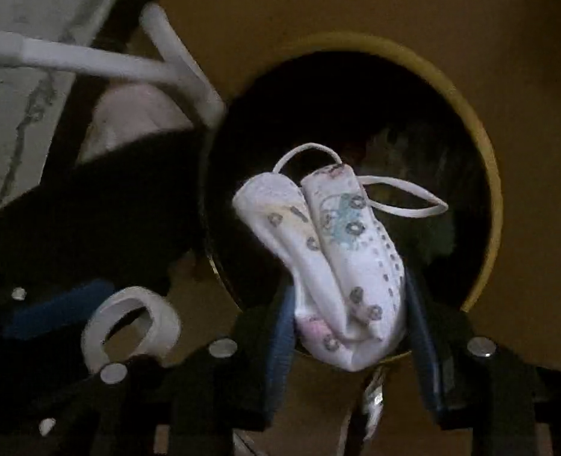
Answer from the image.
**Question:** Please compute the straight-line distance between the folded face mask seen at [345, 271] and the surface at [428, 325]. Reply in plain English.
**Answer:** Best guess: 2.7cm.

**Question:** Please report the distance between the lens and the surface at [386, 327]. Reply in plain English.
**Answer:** Somewhere near 9.2cm.

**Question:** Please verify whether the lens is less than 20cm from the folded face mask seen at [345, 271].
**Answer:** yes

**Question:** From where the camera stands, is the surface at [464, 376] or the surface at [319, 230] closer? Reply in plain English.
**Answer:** The surface at [464, 376] is the nearer one.

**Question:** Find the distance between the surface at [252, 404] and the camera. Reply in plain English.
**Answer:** It's 6.7cm away.

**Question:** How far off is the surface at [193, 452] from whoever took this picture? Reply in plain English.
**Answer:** 5.2cm.

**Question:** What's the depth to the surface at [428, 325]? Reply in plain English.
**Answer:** It's roughly 8.1cm from the lens.

